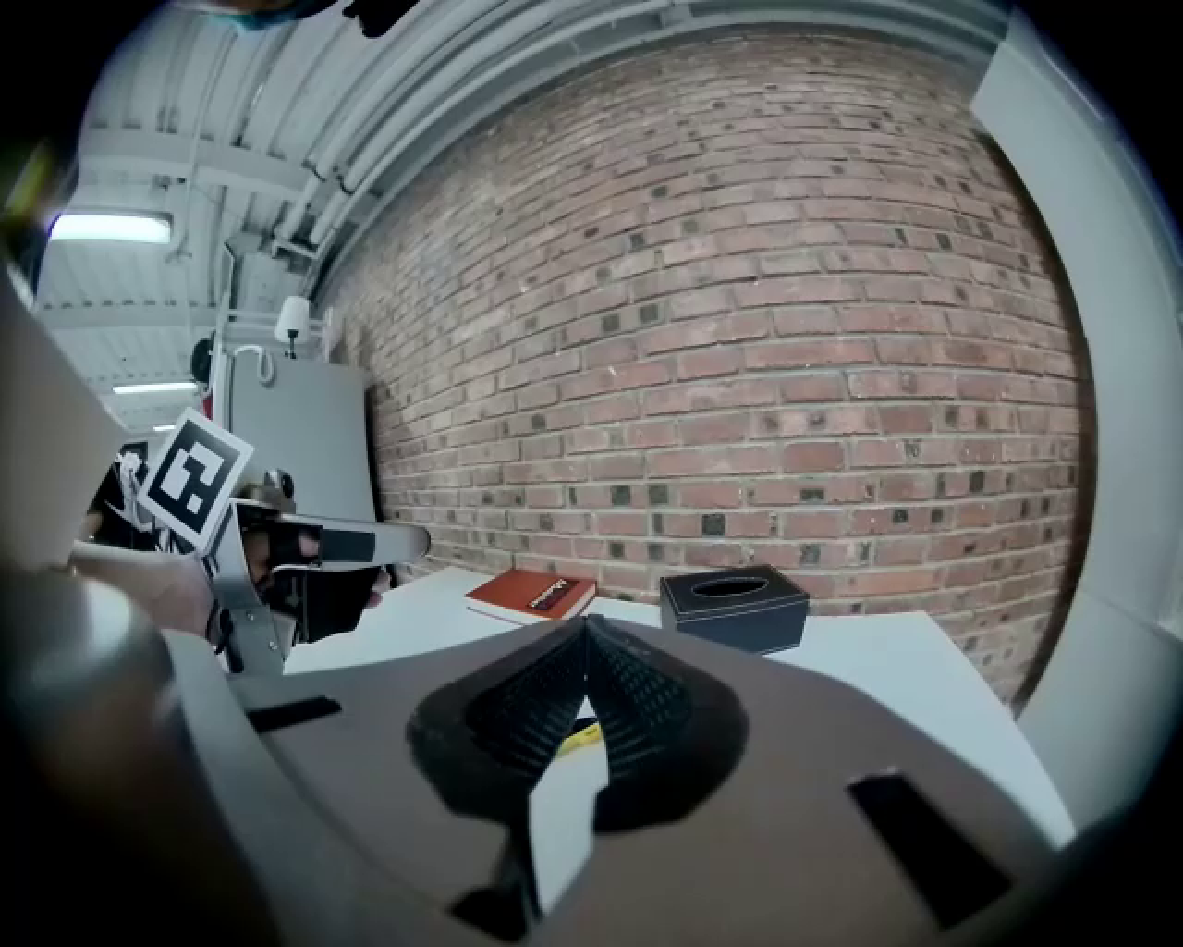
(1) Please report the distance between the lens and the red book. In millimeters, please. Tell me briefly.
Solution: It's 537 mm away.
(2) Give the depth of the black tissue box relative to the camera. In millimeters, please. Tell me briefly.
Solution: Around 326 mm.
